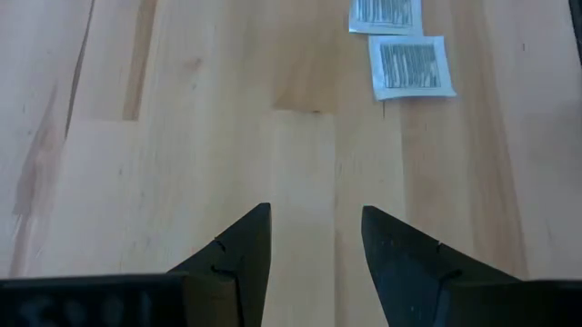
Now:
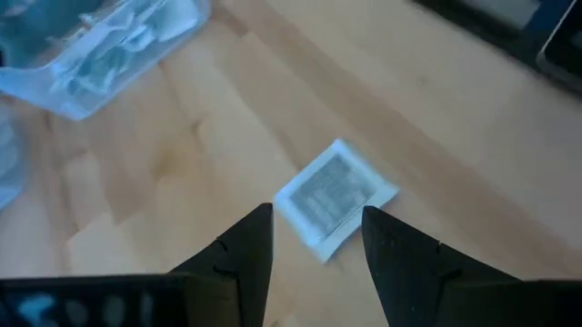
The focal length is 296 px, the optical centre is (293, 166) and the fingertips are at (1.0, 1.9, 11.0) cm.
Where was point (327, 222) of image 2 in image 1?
[397, 80]
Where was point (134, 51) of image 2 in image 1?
out of view
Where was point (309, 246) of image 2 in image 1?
[374, 84]
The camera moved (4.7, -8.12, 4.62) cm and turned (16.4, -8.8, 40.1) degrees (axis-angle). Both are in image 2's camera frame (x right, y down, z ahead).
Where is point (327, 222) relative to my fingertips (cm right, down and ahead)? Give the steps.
Same point in image 1: (397, 80)
Lens distortion: small
With the camera's turn undone = (397, 80) rotated by (-16.4, 8.8, -40.1) degrees = (386, 99)
Shift in y = 99 - 222 = -123 px
Pixels from centre = 99 - 166 = -67 px
Depth = (focal length * move down - pixels from centre * move ahead) / shift = (296 * (-8.12) - (-67) * 4.62) / (-123) = (-2403.52 - (-309.54)) / (-123) = -2093.98 / (-123) = 17.0 cm
Right of the camera = (x - centre x) * depth / focal length = (327 - 293) * 17.0 / 296 = 2.0 cm
Down from the camera = (y - centre y) * depth / focal length = (222 - 166) * 17.0 / 296 = 3.2 cm
Offset = (right, down, depth) - fingertips = (2.0, 3.2, 17.0) - (1.0, 1.9, 11.0) = (1.0, 1.3, 6.0) cm
Between the fingers? no
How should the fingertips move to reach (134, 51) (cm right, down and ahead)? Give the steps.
Same point in image 1: out of view, so can't triangulate
Depth: about 27.7 cm
Right of the camera: about -15.1 cm
Down from the camera: about -10.9 cm
Offset = (right, down, depth) - fingertips = (-15.1, -10.9, 27.7) - (1.0, 1.9, 11.0) = (-16.1, -12.8, 16.7) cm
Between the fingers? no
